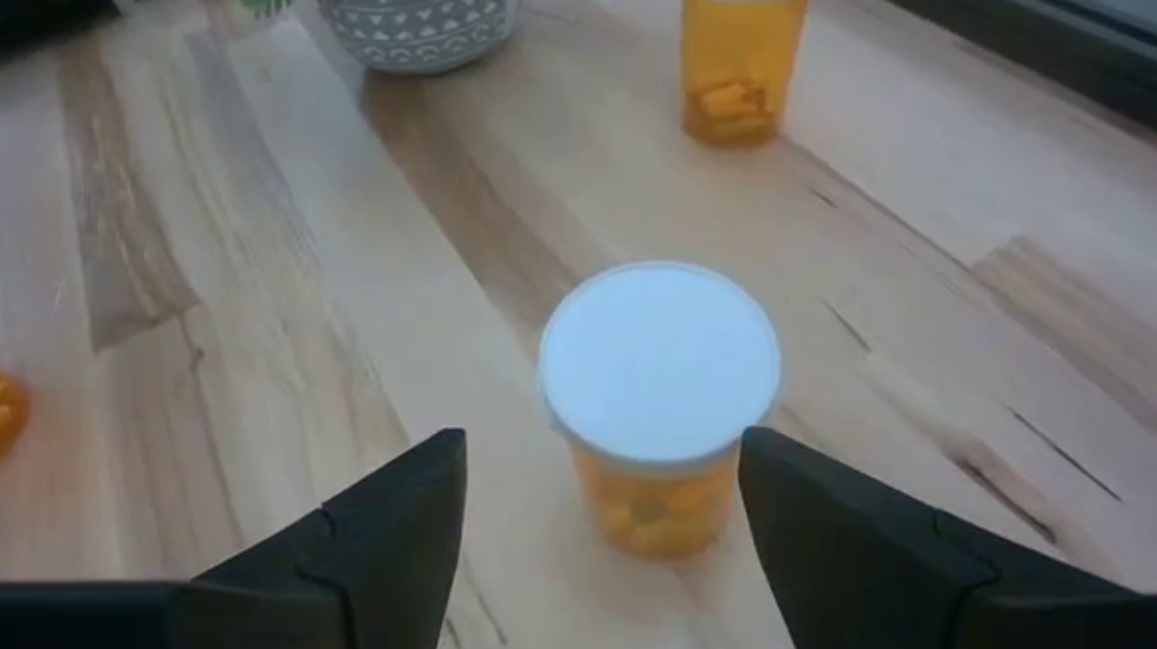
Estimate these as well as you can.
the white cap near (658, 364) broader than 3.8 inches
(Y/N)
=> N.
Find the distance between the white cap near (658, 364) and the camera. A rough figure will do.
=> 5 inches.
